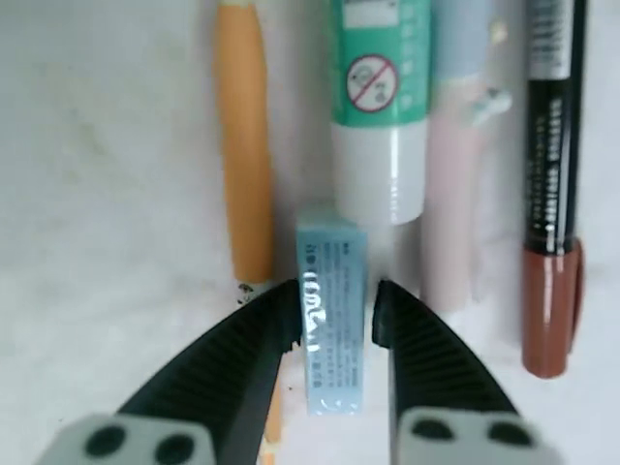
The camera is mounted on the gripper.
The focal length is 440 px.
From the viewpoint of this photo, the pale pink pen is 0.13m away.
The real width of the light blue eraser is roughly 0.02m.
Going straight from the light blue eraser at column 331, row 372 to the orange pencil at column 243, row 145 covers 0.08m.
